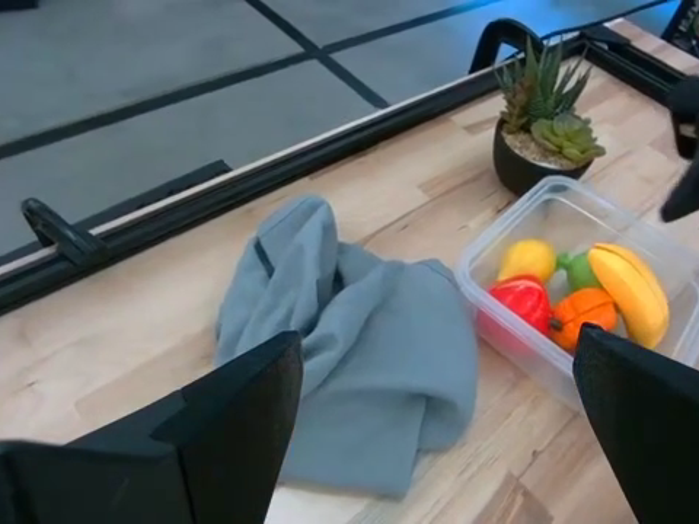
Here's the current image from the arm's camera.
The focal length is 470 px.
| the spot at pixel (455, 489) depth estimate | 30.7 centimetres |
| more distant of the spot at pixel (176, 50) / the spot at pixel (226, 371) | the spot at pixel (176, 50) |
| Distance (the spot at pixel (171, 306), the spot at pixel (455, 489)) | 25.0 centimetres |
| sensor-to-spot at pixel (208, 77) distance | 199.6 centimetres |
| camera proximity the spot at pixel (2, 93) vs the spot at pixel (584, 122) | the spot at pixel (584, 122) |
